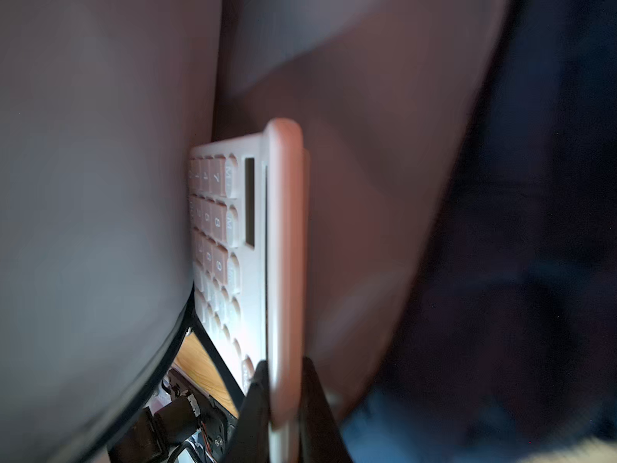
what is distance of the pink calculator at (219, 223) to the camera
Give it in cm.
11.8 cm
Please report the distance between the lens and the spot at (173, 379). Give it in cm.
50.5 cm
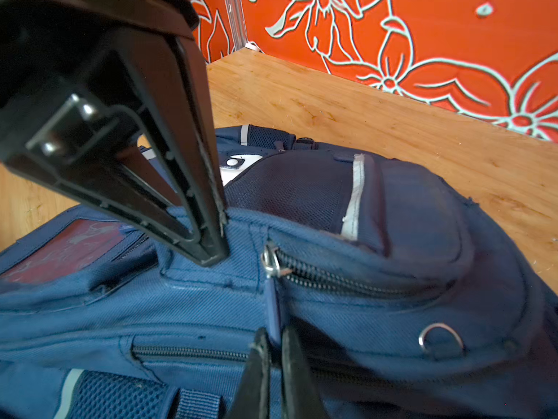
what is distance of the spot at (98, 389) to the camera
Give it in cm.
15.0 cm
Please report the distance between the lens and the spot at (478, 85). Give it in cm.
41.1 cm
